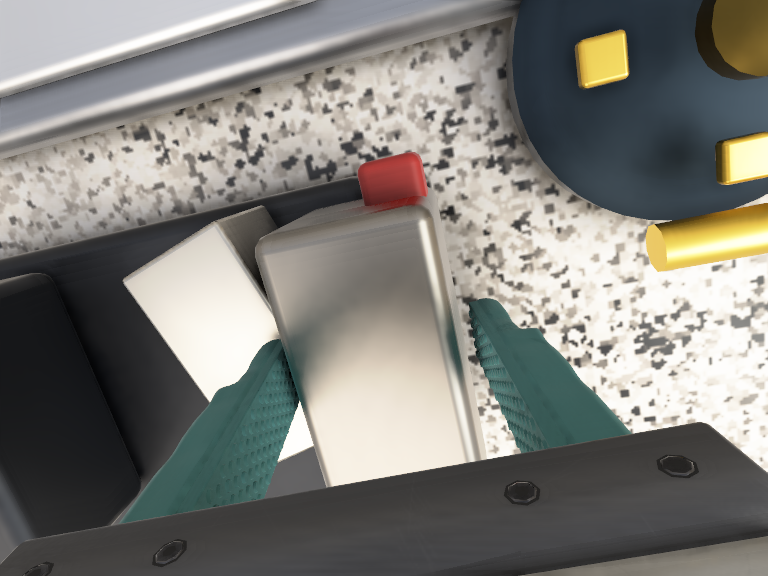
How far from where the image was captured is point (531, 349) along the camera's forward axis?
5.01 inches

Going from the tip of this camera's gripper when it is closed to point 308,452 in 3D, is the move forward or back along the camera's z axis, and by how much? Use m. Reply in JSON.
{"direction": "forward", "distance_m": 0.075}

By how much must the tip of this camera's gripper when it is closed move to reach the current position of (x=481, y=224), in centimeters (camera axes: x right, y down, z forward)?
(4.9, -5.5, 4.9)

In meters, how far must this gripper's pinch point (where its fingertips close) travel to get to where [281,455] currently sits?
0.067

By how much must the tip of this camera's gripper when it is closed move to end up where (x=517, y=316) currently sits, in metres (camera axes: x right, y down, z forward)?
(0.070, -0.009, 0.061)

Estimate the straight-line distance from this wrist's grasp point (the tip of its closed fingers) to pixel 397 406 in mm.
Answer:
30

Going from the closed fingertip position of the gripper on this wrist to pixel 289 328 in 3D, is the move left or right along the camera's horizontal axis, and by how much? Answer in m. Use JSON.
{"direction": "left", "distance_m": 0.031}

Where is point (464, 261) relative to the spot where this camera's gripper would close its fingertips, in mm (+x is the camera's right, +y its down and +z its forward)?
(42, -37, 56)

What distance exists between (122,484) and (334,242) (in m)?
0.213

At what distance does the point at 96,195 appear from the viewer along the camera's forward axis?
254mm

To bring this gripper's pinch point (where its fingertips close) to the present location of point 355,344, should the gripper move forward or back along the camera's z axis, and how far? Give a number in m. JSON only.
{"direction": "back", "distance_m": 0.030}

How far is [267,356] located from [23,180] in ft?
0.654

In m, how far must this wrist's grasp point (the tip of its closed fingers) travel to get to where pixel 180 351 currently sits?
0.084

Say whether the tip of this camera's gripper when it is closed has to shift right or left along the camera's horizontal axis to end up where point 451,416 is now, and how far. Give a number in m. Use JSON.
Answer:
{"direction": "right", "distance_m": 0.023}

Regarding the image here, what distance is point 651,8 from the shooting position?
0.175 m

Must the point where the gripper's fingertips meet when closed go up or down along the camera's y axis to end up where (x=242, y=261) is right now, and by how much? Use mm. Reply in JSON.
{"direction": "up", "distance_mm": 34}

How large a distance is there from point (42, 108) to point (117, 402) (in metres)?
0.156

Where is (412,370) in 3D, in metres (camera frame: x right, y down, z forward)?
(0.009, 0.027, 0.155)

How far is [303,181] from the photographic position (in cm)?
23.8

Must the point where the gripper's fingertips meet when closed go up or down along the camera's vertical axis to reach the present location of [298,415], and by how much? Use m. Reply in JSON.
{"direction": "down", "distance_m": 0.029}
